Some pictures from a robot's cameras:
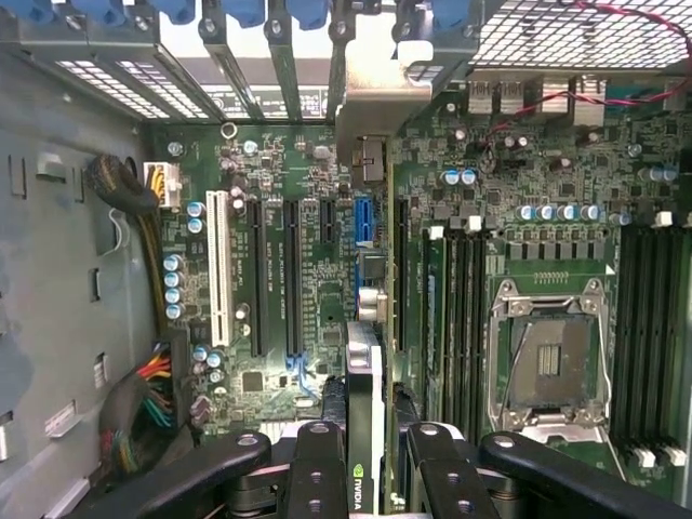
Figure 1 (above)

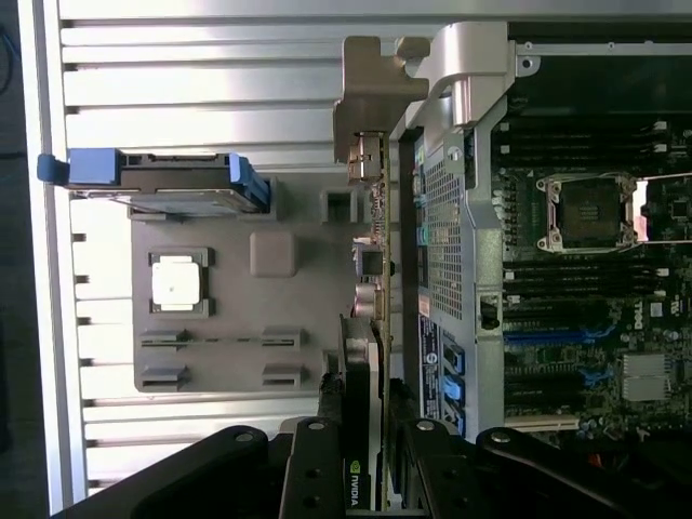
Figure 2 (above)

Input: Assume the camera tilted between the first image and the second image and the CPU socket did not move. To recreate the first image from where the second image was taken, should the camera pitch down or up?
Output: up
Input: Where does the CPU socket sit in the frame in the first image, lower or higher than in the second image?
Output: lower
